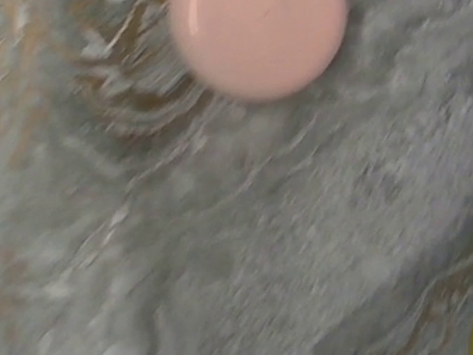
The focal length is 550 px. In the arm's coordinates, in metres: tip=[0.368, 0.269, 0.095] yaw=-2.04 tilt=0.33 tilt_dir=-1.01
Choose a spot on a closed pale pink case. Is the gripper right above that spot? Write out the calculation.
Closed pale pink case: at (257, 11)
Where the gripper would land: (149, 178)
Offset right in the picture ≈ 0.028 m
Offset up in the picture ≈ 0.050 m
Picture right, in the arm's axes = (cos(yaw), sin(yaw)) = (cos(-2.04), sin(-2.04)) = (-0.452, -0.892)
Picture up, in the arm's axes = (-sin(yaw), cos(yaw)) = (0.892, -0.452)
Move = offset right × picture right + offset up × picture up = 0.028 × (-0.452, -0.892) + 0.050 × (0.892, -0.452) = (0.032, -0.048) m
New position = tip + move = (0.368, 0.269) + (0.032, -0.048) = (0.400, 0.221) m
Distance to move = √(0.032² + (-0.048)²) = 0.058 m
Lined up (within 0.02 m)? 0.058 ≥ 0.02, so no
